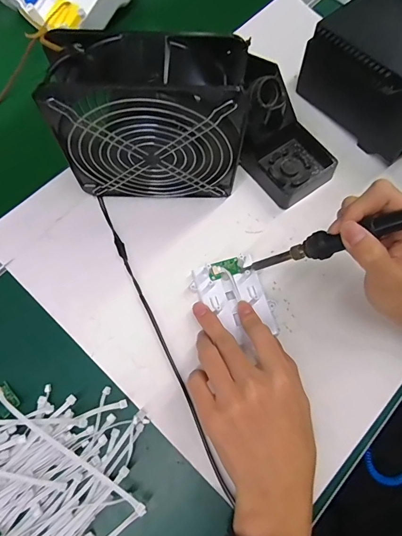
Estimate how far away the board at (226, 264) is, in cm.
35.6
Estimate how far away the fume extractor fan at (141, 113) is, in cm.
33.4
